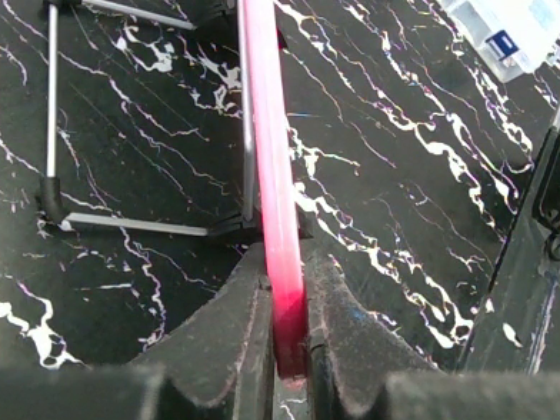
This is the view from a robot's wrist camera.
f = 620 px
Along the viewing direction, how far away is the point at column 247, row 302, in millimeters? Approximately 103 millimeters
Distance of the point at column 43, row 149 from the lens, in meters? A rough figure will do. Approximately 0.36 meters
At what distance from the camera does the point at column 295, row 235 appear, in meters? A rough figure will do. Approximately 0.12 meters
